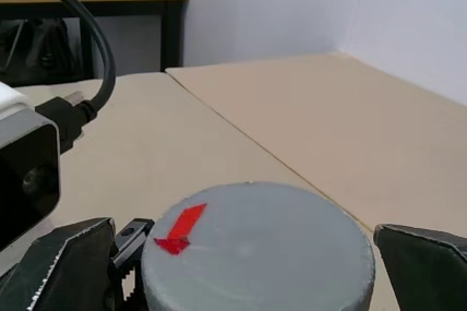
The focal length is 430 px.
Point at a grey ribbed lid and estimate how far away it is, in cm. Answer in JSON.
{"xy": [267, 290], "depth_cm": 7.5}
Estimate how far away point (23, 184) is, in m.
0.140
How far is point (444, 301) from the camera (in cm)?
7.6
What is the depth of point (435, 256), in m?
0.079
